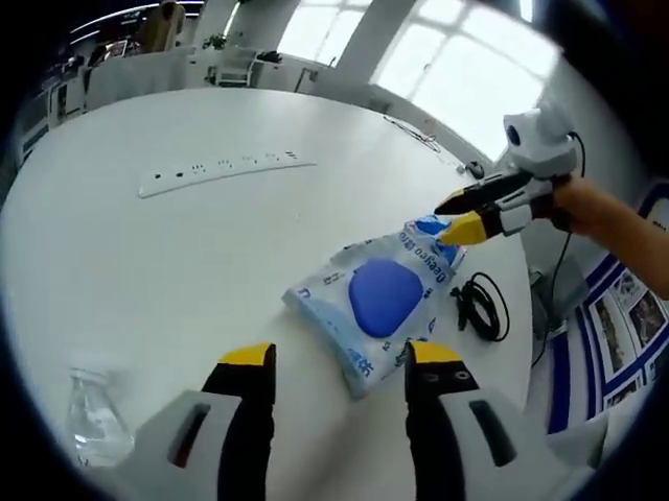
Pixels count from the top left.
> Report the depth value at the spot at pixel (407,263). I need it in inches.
10.7 inches
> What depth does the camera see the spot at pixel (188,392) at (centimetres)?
5.2 centimetres
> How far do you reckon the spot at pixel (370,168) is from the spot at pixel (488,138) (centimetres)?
205.4 centimetres
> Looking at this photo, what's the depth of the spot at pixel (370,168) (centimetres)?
46.2 centimetres
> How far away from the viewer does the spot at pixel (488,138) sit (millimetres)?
1629 millimetres
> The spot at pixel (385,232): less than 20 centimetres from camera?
no
